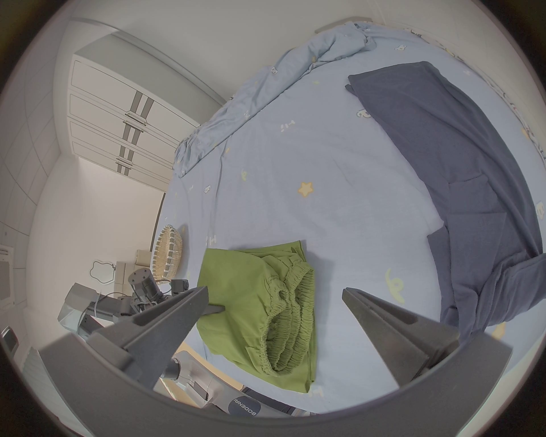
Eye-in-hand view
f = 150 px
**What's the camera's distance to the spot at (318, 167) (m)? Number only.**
0.30

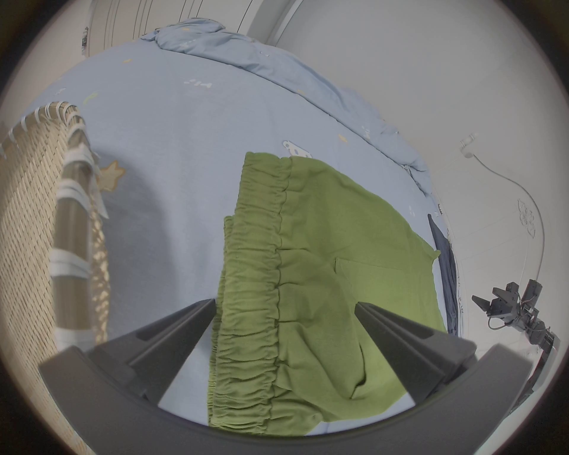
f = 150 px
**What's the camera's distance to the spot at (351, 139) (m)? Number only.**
0.35

